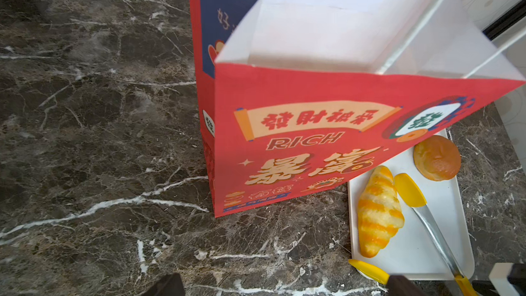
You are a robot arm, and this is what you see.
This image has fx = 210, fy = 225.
> To push the white tray at [410, 256] aside, should the gripper travel along the left or right part of the frame?
A. right B. left
A
> For 'the gripper does not have the croissant on its ___ side' to be inaccurate in the camera view, which word goes in the blank, right or left?
A. left B. right
B
